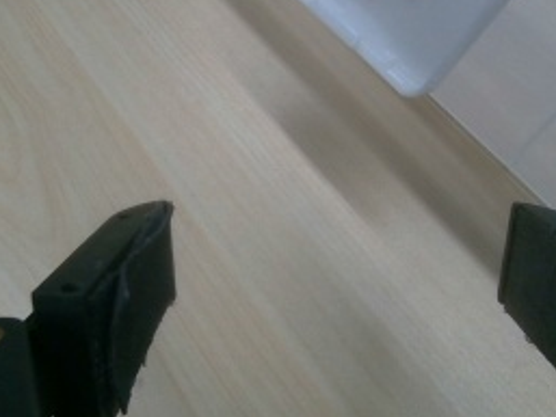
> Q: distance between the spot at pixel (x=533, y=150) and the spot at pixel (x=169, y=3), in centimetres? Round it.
They're about 17 centimetres apart.
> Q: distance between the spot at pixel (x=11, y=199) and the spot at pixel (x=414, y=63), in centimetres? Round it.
They're about 15 centimetres apart.
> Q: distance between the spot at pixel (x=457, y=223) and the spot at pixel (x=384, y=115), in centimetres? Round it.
They're about 5 centimetres apart.
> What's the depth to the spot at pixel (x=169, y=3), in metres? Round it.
About 0.21 metres from the camera.
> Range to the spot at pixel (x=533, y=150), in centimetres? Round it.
Maybe 18 centimetres.
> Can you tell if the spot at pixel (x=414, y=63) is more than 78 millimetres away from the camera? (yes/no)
Yes.
